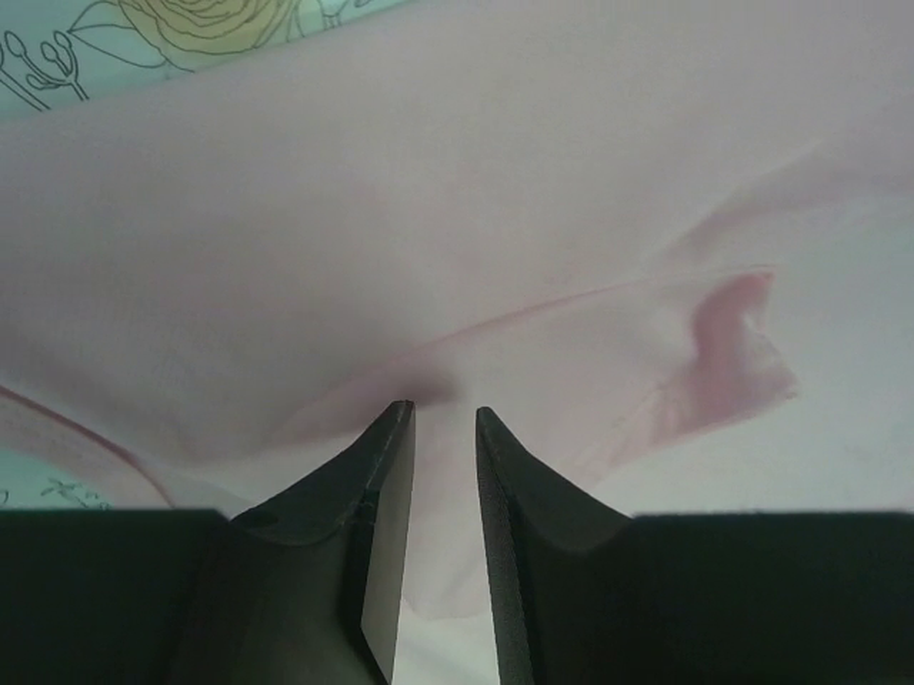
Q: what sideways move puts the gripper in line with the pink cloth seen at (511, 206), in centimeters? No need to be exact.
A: 2 cm to the right to line up with the pink cloth seen at (511, 206).
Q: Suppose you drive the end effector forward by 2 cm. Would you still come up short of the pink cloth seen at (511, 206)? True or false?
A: true
